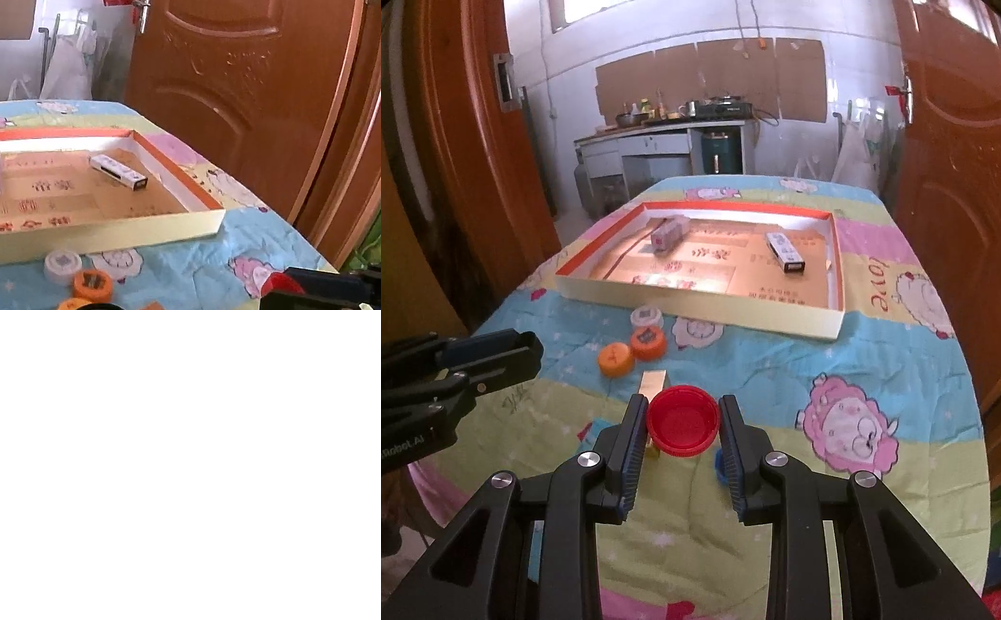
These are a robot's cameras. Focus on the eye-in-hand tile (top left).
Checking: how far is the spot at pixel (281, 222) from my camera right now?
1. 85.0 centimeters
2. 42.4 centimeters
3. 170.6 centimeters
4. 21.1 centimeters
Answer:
2
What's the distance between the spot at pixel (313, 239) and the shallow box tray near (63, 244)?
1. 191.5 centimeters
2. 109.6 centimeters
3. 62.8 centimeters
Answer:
3
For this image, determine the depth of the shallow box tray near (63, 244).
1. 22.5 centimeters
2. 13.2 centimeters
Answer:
1
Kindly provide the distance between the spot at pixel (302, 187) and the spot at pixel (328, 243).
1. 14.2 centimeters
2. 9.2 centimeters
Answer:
1
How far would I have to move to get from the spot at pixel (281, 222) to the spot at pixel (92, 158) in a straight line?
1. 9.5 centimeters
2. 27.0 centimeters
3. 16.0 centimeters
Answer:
2
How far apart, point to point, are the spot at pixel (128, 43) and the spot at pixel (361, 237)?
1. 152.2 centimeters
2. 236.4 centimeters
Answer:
1
